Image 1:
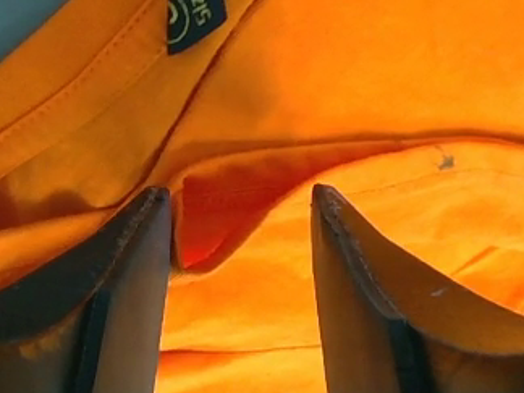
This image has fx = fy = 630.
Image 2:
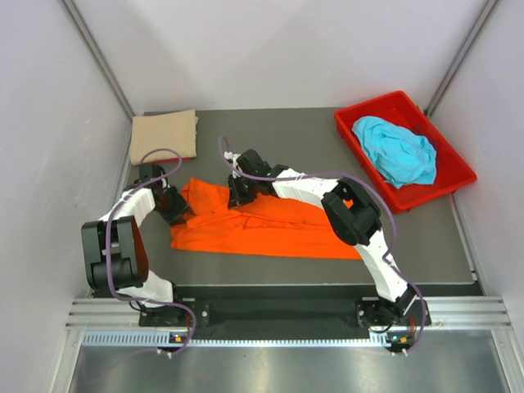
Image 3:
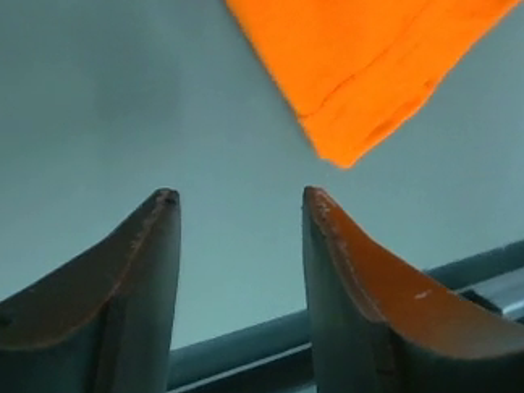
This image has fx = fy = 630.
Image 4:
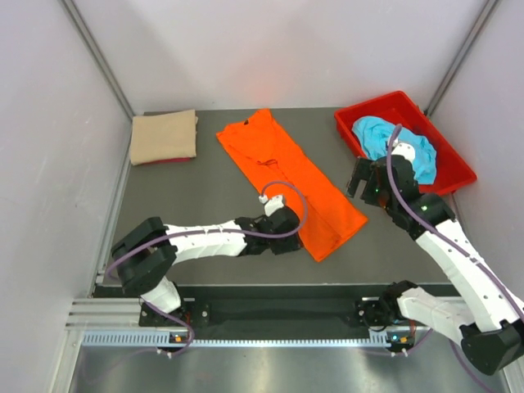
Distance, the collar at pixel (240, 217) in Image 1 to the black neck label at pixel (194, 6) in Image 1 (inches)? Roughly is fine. 3
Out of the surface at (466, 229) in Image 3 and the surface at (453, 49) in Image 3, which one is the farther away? surface at (466, 229) in Image 3
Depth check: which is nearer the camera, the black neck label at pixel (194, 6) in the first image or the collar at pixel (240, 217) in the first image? black neck label
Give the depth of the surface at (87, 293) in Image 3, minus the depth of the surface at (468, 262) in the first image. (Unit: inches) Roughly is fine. -6
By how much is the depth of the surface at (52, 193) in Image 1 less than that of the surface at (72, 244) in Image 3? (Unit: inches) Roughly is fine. 1
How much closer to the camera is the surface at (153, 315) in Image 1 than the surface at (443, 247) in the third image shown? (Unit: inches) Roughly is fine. 6
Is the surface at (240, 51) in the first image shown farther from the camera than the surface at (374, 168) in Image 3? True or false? false
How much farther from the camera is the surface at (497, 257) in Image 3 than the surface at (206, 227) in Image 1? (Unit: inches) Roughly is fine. 5
